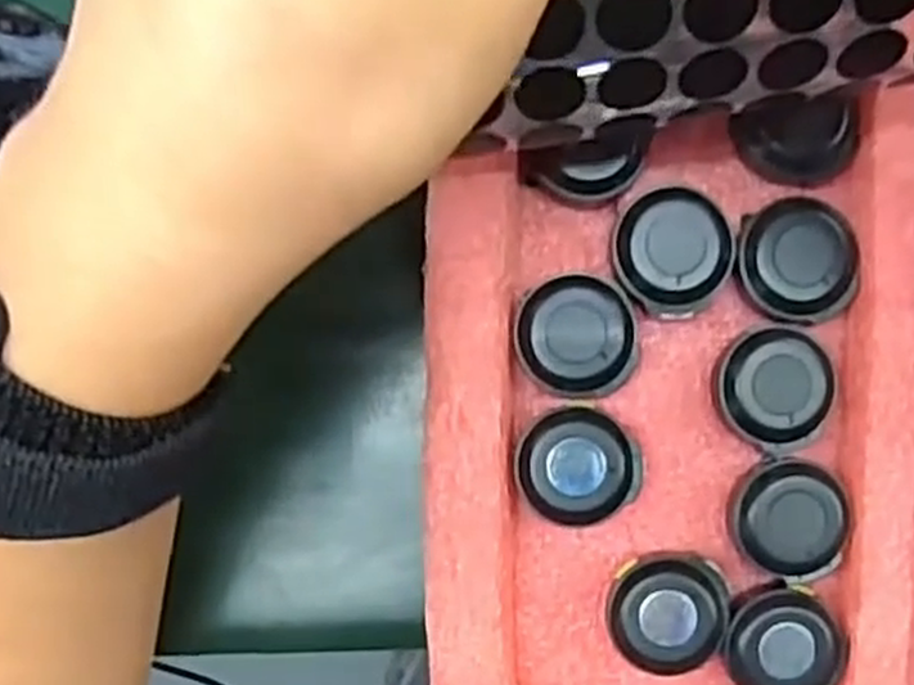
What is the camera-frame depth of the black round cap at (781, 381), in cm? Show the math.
Edge pixels: (777, 327), (776, 449)
True size across the line of sight ≈ 3.0 cm
Size in the image = √((777 - 776)² + (449 - 327)²) = 122 px
Focal length ≈ 1010 px
Distance from the camera = focal length × true size / size in the image = 1010 × 3.0 / 122 = 24.8 cm
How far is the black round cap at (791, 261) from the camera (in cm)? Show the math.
Edge pixels: (798, 197), (798, 324)
True size across the line of sight ≈ 3.1 cm
Size in the image = 324 - 197 = 127 px
Distance from the camera = focal length × true size / size in the image = 1010 × 3.1 / 127 = 24.7 cm
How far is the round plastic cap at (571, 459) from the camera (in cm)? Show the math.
Edge pixels: (516, 466), (639, 466)
True size across the line of sight ≈ 3.0 cm
Size in the image = 639 - 516 = 123 px
Distance from the camera = focal length × true size / size in the image = 1010 × 3.0 / 123 = 24.6 cm
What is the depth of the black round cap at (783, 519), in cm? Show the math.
Edge pixels: (730, 518), (849, 518)
True size across the line of sight ≈ 3.0 cm
Size in the image = 849 - 730 = 119 px
Distance from the camera = focal length × true size / size in the image = 1010 × 3.0 / 119 = 25.5 cm
